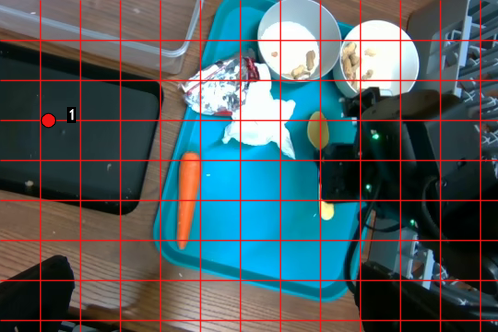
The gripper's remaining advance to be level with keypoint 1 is 33.4 cm.
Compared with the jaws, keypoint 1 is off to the left.
